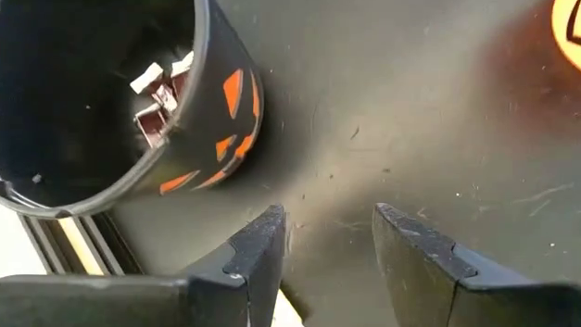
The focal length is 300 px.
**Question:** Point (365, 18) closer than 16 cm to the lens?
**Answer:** no

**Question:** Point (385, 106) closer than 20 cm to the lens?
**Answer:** no

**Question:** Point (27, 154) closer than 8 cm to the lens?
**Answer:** no

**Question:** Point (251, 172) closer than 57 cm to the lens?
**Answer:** yes

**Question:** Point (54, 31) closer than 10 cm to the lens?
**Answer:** no

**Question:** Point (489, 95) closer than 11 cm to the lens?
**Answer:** no

